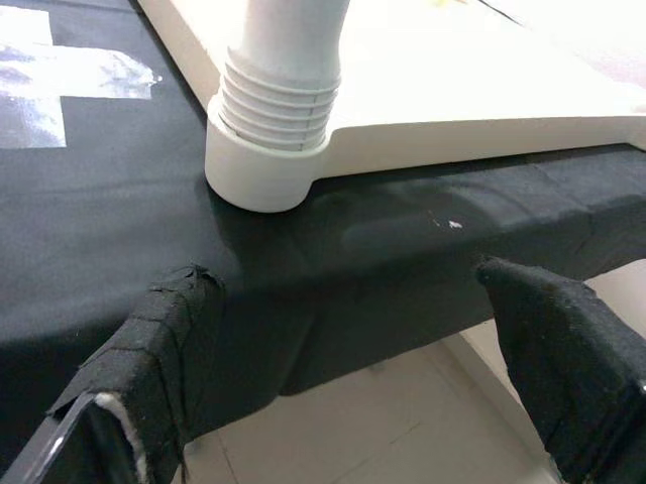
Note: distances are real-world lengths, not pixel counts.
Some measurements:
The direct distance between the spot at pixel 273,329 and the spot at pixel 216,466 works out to 27.1 inches.
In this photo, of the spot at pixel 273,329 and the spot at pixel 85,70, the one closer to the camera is the spot at pixel 273,329.
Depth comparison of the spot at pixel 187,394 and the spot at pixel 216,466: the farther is the spot at pixel 216,466.
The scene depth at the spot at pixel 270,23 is 5.5 inches.
